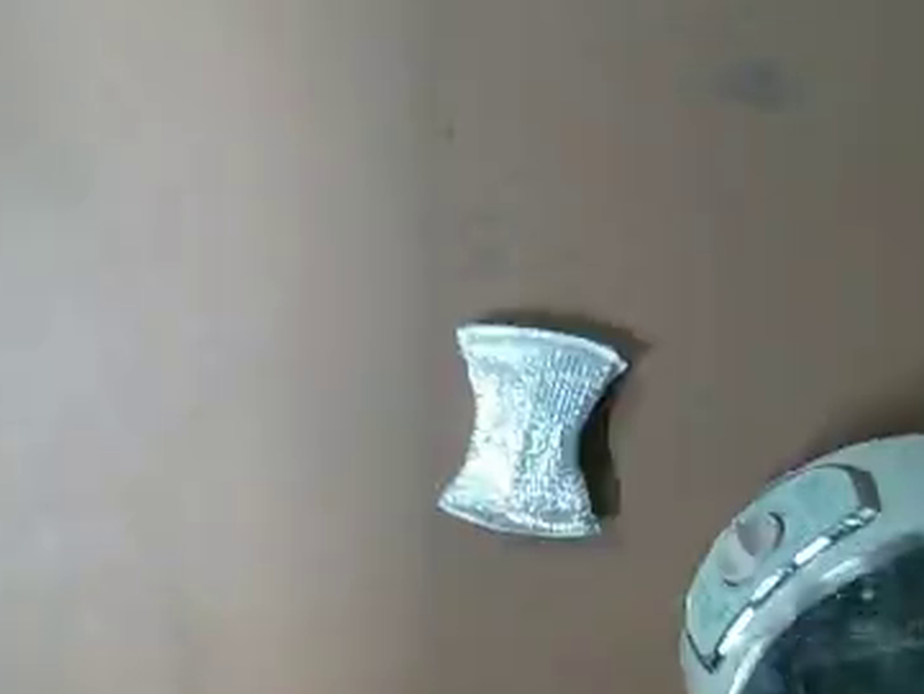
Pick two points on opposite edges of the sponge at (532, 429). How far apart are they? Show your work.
True size: about 11.7 cm
Endpoints: (520, 532), (544, 332)
Size in the image = sqrt((544 - 520)^2 + (532 - 332)^2) = 201 px
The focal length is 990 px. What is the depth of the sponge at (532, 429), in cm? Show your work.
Depth = focal length * true size / size in the image = 990 * 11.7 / 201 = 57.6 cm
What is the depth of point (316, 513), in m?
0.601
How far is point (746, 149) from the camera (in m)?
0.506
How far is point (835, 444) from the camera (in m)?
0.545
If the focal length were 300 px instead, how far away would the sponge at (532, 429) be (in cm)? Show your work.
Depth = focal length * true size / size in the image = 300 * 11.7 / 201 = 17.5 cm
